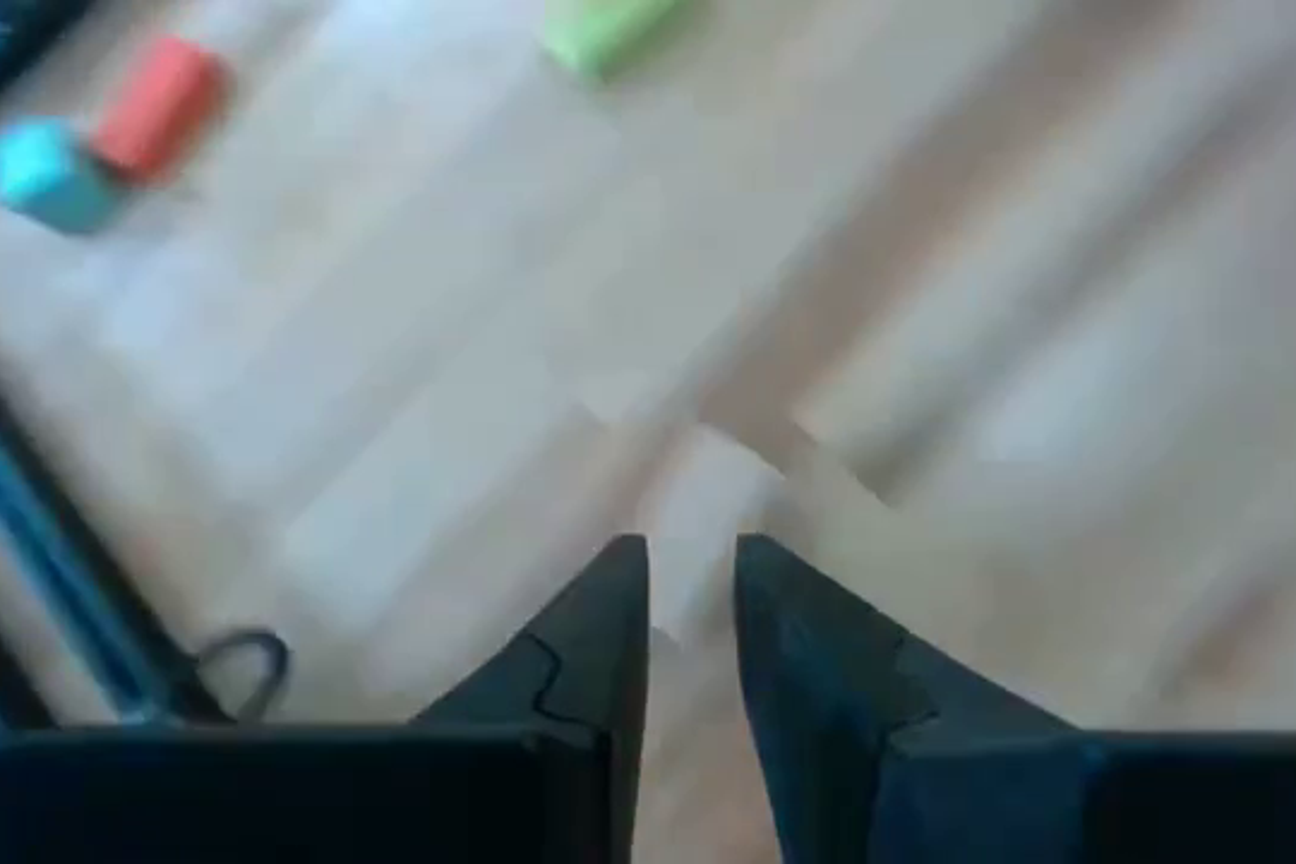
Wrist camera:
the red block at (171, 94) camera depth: 32.9 cm
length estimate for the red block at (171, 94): 6.3 cm
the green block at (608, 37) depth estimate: 30.2 cm
